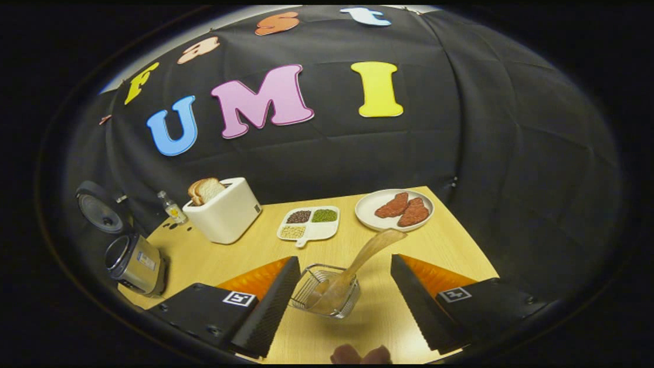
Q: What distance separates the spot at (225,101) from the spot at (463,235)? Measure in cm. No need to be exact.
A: about 81cm
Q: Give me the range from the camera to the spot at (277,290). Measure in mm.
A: about 85mm
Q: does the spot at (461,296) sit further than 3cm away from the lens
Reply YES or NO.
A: YES
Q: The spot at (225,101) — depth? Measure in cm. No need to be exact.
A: about 46cm
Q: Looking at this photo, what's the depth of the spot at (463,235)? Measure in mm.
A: about 268mm
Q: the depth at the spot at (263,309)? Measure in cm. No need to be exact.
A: about 6cm
